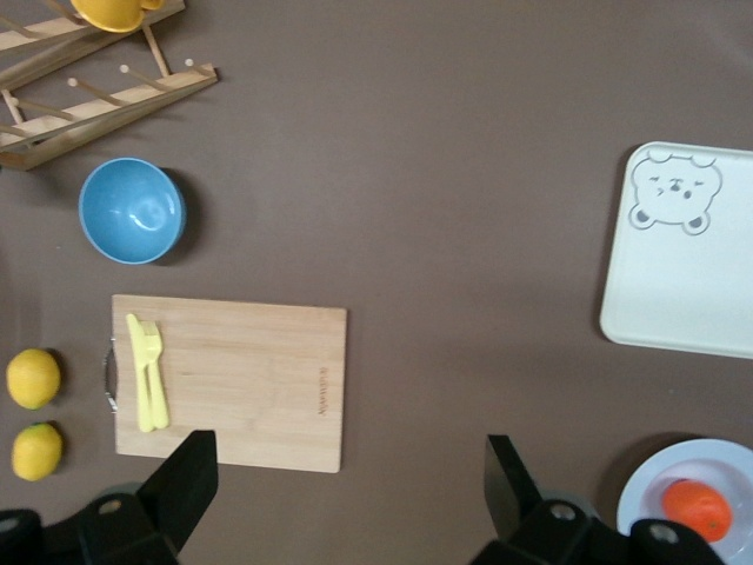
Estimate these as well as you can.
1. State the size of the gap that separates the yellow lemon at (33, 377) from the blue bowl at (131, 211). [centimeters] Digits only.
17.9
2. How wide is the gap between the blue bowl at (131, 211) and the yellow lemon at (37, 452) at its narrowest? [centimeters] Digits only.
27.8
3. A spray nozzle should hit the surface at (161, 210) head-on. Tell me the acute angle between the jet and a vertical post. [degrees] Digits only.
10
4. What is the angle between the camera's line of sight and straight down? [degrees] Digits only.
7
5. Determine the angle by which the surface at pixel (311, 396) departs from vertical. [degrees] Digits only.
90
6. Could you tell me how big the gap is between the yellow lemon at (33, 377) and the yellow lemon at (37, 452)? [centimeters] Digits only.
3.4
